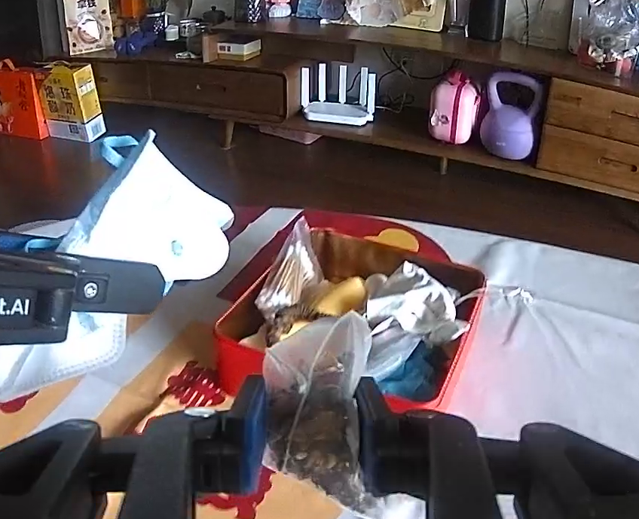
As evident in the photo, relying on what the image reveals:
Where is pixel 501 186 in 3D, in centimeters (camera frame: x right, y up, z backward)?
(60.5, 24.2, -179.4)

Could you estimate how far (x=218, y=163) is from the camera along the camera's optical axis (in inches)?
76.08

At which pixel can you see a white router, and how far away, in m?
(340, 108), 1.879 m

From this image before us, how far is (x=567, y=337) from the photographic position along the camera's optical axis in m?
0.50

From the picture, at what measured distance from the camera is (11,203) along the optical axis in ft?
5.63

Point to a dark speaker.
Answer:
(487, 8)

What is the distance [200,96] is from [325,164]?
0.51 meters

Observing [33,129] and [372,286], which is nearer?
[372,286]

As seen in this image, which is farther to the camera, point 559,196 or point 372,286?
point 559,196

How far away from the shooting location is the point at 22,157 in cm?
203.2

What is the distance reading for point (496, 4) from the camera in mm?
1609

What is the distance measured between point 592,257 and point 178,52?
1747 mm

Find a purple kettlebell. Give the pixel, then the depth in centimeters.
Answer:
(509, 116), 156.2 centimeters

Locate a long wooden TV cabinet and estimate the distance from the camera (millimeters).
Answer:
(401, 81), 1940 millimeters

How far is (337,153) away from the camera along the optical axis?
6.517ft

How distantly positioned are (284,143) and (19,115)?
3.950 feet

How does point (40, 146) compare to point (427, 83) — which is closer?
point (427, 83)

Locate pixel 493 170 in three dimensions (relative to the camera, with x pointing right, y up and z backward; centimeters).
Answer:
(60.8, 30.9, -187.9)

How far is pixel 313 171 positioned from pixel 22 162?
116.5cm

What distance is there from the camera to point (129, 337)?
19.42 inches

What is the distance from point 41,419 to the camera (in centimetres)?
40.5
